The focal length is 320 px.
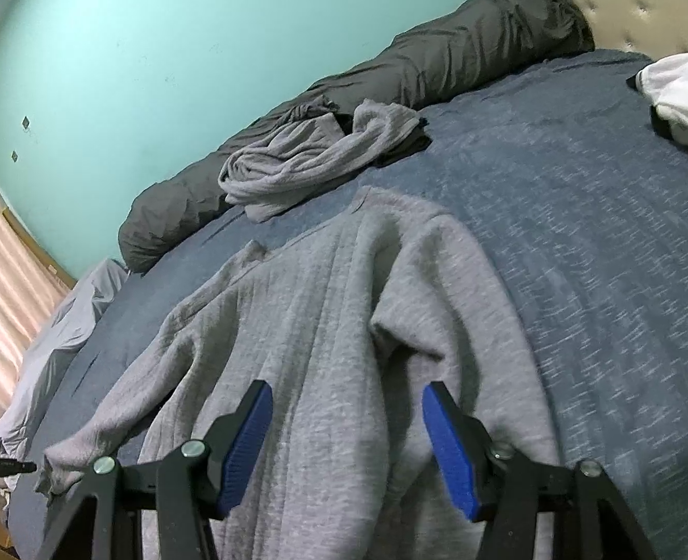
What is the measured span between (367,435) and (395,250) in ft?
0.557

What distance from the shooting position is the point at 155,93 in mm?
940

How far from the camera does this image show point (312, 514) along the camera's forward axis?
0.131m

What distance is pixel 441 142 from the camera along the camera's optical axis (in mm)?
505

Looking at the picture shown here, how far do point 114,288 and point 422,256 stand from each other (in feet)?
4.740

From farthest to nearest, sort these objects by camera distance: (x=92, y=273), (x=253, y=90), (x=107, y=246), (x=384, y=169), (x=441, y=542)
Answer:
(x=107, y=246)
(x=92, y=273)
(x=253, y=90)
(x=384, y=169)
(x=441, y=542)

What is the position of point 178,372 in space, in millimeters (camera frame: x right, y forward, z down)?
(-189, 317, 102)

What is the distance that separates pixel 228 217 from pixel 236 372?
26.09 inches

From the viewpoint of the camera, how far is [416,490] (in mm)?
142

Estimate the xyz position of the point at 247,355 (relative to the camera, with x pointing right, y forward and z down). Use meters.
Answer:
(-0.096, 0.299, 0.074)

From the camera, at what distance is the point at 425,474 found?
5.80 inches

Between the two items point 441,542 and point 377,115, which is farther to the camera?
point 377,115

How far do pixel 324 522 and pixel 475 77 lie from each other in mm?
880

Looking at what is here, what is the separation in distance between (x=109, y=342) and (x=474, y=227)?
3.007 feet

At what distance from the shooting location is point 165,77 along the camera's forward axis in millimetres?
905

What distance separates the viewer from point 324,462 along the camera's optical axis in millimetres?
147

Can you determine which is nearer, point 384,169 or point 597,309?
point 597,309

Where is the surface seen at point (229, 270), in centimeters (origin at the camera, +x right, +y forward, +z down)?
(-17.4, 46.6, -1.6)

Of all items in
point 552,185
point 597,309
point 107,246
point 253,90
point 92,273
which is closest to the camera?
point 597,309

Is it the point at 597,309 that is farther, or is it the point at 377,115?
the point at 377,115

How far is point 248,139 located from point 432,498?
100.2cm

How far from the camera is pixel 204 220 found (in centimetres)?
92.8

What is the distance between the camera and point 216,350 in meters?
0.311
